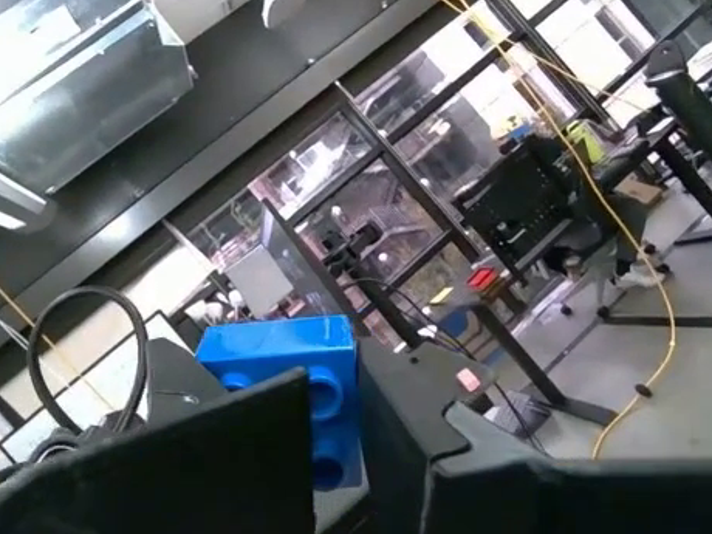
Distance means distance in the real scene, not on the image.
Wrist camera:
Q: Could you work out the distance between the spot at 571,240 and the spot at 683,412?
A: Around 144.0 cm, point to point.
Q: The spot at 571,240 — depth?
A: 328.6 cm from the camera.
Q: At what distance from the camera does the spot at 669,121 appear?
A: 268.5 cm or so.
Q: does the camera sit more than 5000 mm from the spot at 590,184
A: no
